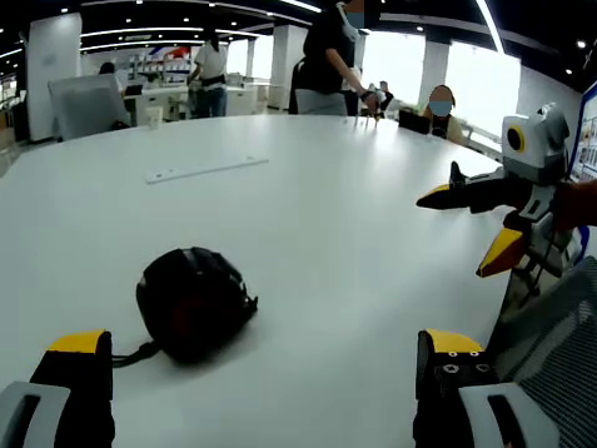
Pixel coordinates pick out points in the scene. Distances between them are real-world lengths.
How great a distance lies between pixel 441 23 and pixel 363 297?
5390mm

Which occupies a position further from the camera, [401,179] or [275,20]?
[275,20]

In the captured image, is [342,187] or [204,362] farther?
[342,187]

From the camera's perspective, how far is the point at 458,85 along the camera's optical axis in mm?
3886

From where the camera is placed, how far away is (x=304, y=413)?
0.174 metres

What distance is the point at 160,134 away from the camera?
78.8 centimetres

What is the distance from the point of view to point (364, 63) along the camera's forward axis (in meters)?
5.297

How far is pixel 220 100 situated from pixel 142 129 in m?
2.130

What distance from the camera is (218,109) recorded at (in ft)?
8.953

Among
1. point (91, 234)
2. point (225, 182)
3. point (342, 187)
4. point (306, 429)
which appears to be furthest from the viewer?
point (342, 187)

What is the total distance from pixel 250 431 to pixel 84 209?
432 mm

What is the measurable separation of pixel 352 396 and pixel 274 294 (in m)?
0.138

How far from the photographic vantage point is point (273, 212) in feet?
1.421

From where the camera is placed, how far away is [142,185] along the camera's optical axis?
453mm

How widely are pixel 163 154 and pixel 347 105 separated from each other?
1340 millimetres

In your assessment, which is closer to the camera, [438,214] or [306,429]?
[306,429]

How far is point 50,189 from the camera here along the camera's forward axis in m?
0.388

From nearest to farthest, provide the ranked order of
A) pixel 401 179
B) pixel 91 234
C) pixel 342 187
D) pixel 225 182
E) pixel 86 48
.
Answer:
pixel 91 234 < pixel 225 182 < pixel 342 187 < pixel 401 179 < pixel 86 48

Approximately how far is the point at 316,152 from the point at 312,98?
830mm

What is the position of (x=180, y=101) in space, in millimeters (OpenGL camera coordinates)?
(-1373, 1446, -2678)

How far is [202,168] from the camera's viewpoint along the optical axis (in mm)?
561

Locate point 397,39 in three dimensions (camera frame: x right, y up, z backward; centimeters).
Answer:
(226.3, 393.7, -444.6)

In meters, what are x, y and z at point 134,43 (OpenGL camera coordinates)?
(-3.822, 4.325, -4.317)
